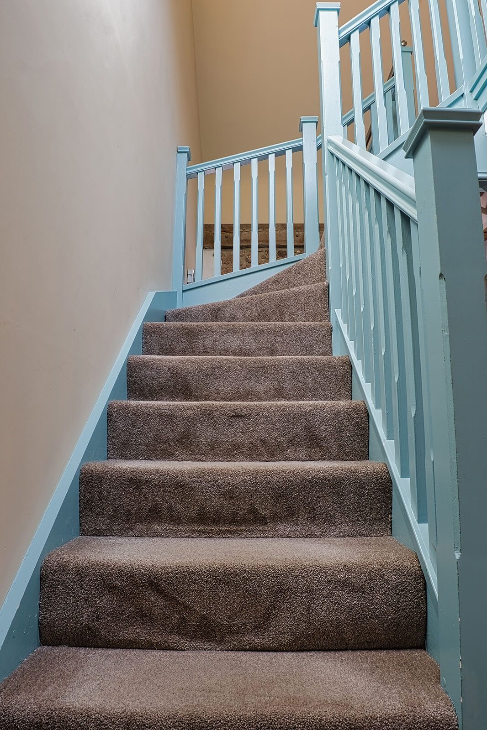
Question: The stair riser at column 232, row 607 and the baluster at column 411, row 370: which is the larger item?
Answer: For the stair riser at column 232, row 607 versus the baluster at column 411, row 370, the larger object is the stair riser.

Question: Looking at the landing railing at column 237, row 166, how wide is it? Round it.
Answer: The landing railing at column 237, row 166 is roughly 0.9 meters across.

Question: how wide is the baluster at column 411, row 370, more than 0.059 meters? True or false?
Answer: False.

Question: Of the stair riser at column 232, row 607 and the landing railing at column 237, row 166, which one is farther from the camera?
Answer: Of the landing railing at column 237, row 166 and the stair riser at column 232, row 607, the more remote from the camera is the landing railing.

